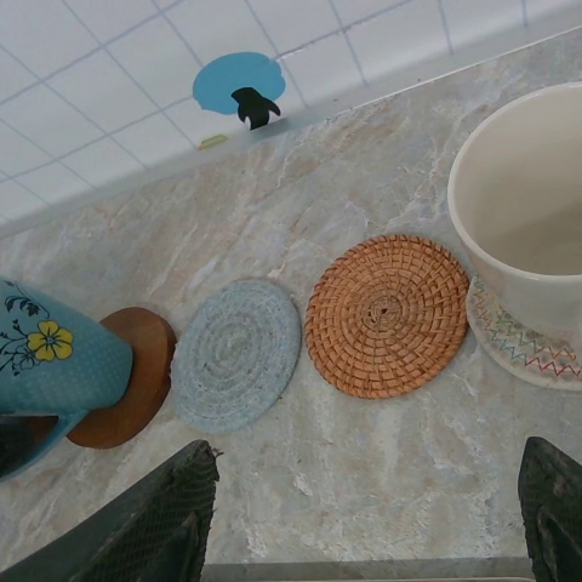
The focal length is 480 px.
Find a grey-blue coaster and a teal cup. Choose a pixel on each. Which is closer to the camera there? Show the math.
Grey-blue coaster: at (235, 353), depth ~ 32.2 cm
Teal cup: at (38, 352), depth ~ 27.3 cm
Compare the depths: 27.3 < 32.2
Closer to the camera: teal cup
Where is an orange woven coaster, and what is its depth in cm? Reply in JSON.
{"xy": [386, 315], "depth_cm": 28.8}
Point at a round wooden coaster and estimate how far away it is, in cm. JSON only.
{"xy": [148, 360], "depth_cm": 34.8}
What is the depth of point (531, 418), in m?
0.235
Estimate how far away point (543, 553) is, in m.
0.083
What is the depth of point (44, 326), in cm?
27.7
